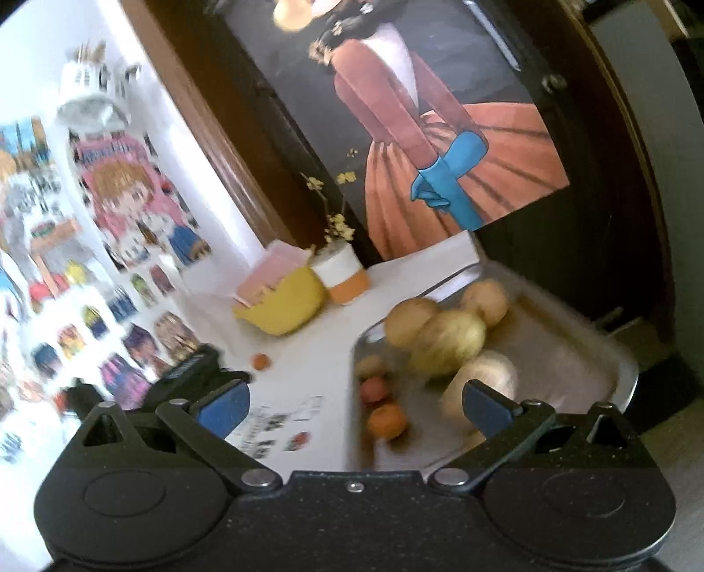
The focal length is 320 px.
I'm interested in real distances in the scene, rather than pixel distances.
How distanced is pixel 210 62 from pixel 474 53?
0.733m

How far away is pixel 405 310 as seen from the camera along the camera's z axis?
326 mm

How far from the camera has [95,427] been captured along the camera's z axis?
0.203 feet

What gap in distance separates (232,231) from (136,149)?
0.322 meters

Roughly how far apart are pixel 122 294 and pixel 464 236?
0.605 metres

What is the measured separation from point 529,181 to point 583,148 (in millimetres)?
199

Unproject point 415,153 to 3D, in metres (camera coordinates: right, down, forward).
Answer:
(0.155, -0.392, 0.785)

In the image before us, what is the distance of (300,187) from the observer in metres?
0.888

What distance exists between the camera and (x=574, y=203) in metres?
0.741

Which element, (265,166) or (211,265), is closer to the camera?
(211,265)

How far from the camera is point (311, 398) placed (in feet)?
1.247

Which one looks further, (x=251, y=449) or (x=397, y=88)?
(x=397, y=88)

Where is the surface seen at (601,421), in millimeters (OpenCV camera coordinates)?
(67, 32, 67)

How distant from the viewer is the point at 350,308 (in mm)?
589

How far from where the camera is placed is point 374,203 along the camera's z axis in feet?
2.864

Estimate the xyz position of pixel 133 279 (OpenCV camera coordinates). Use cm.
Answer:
(-38.4, -4.3, 47.5)

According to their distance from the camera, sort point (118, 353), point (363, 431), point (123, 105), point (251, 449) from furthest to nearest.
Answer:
point (123, 105) → point (118, 353) → point (251, 449) → point (363, 431)

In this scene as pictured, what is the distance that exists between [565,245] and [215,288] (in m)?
0.924

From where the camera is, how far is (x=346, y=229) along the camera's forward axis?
520mm

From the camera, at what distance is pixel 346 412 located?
316 millimetres

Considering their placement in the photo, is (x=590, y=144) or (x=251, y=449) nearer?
(x=251, y=449)

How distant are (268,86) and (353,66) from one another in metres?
0.250

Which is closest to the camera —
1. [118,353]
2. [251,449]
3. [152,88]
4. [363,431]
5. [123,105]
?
[363,431]
